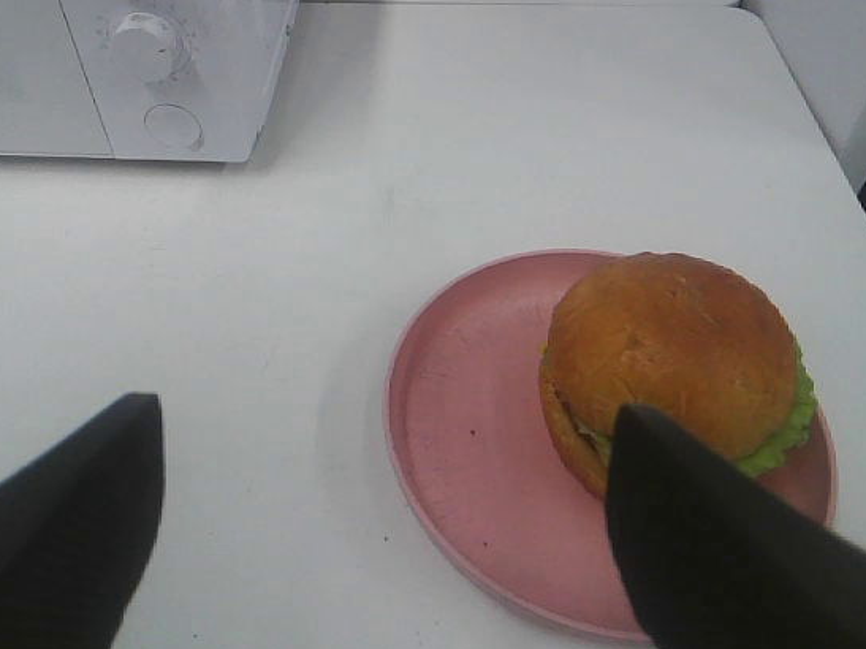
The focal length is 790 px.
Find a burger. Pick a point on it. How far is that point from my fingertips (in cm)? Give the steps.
Where the fingertips would meet: pixel (394, 453), depth ≈ 12.0 cm
Burger: pixel (672, 349), depth ≈ 31.2 cm
Ahead = object depth - fingertip depth = 31.2 - 12.0 = 19.2 cm
Right of the fingertips ≈ 10.9 cm
Down from the fingertips ≈ 0.9 cm
Distance = sqrt(ahead^2 + right^2 + down^2) = sqrt(19.2^2 + 10.9^2 + 0.9^2) = 22.1 cm
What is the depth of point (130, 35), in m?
0.445
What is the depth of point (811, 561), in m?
0.080
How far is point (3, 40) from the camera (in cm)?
47.1
